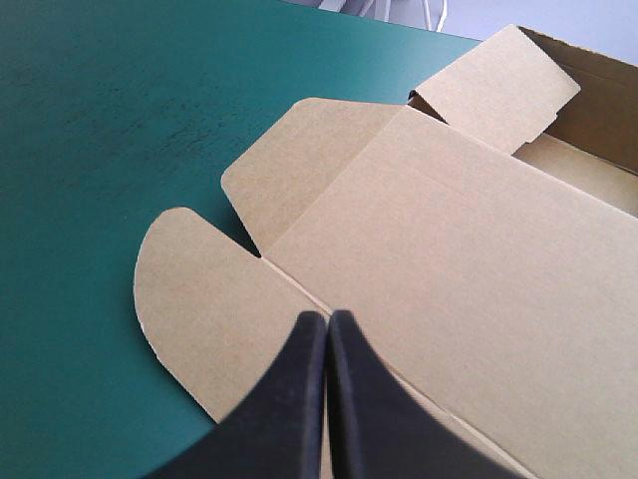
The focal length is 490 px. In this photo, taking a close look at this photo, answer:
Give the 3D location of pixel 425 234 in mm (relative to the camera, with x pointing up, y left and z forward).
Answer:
(-13, -76, 351)

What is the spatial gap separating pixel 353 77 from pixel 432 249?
1.187 feet

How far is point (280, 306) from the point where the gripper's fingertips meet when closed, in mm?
217

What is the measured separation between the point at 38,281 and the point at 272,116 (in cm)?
29.7

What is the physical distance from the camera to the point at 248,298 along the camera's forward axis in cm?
34.3

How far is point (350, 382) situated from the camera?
8.6cm

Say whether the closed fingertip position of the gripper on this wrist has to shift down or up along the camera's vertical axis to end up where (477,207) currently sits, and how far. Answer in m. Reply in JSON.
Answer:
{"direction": "up", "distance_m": 0.039}

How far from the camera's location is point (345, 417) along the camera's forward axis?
0.08 metres

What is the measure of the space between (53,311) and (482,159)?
1.122 ft

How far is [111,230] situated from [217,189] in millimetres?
102

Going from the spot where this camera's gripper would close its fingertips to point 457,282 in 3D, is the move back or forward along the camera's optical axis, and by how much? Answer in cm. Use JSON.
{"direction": "forward", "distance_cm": 20.5}

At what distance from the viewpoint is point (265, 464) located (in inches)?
2.43

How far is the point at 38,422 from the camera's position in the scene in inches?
12.27

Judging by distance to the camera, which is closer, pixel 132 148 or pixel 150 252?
pixel 150 252

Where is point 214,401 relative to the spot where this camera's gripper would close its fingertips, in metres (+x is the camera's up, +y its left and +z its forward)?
(-0.086, 0.067, 0.194)

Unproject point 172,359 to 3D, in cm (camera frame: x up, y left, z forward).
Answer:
(-9.8, 10.0, 34.0)

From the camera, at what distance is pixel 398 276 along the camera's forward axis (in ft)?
1.10

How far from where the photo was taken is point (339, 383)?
0.09 m

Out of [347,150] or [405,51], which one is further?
[405,51]

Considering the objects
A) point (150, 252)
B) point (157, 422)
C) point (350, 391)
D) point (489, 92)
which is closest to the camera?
point (350, 391)

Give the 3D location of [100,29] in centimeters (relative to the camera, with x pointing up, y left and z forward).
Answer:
(25.4, 29.6, 67.5)

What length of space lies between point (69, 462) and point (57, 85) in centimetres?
43.6

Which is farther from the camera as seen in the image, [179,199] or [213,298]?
[179,199]

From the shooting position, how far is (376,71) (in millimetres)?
656

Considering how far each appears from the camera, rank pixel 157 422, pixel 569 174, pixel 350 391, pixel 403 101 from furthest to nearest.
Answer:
1. pixel 403 101
2. pixel 569 174
3. pixel 157 422
4. pixel 350 391

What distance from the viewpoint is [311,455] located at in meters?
0.07

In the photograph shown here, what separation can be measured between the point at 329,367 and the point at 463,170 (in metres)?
0.30
